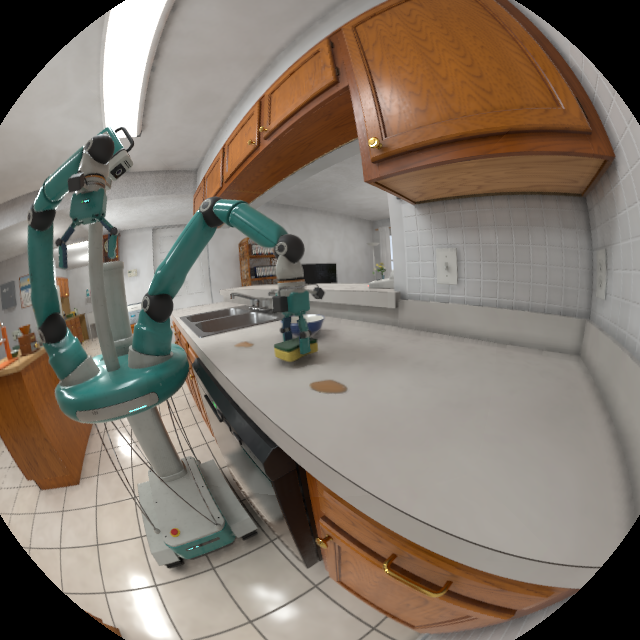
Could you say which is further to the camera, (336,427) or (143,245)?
(143,245)

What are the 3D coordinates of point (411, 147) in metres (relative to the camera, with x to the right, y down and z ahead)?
(0.193, -0.364, 0.351)

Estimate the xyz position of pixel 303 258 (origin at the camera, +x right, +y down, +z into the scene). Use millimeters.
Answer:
(-329, -1226, 4382)

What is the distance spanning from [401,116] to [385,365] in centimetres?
58.2

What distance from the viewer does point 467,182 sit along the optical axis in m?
0.419

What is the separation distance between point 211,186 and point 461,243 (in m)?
1.652

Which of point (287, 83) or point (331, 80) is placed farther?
point (287, 83)

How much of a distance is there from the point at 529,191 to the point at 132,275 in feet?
12.487

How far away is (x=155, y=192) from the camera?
1.568 m

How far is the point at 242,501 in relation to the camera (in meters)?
0.873

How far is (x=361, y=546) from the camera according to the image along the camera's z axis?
0.242 meters

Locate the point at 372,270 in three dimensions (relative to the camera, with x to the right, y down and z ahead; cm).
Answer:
(142.9, -134.8, 593.7)

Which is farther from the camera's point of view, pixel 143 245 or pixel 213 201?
pixel 143 245

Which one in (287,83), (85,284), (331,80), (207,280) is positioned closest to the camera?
(331,80)

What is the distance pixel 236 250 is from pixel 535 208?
3.762m

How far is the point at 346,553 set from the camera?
0.920 feet

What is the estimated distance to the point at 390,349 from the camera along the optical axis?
0.579 metres

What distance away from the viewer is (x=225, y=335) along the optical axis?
0.839 m

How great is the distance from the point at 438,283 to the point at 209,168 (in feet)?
6.010

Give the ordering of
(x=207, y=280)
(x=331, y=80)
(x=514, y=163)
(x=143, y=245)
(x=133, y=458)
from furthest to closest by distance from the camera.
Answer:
(x=207, y=280) > (x=143, y=245) > (x=133, y=458) > (x=331, y=80) > (x=514, y=163)

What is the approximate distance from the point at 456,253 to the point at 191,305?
350.4cm

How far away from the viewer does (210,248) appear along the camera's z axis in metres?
3.148

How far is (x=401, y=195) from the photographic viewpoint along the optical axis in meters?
0.578
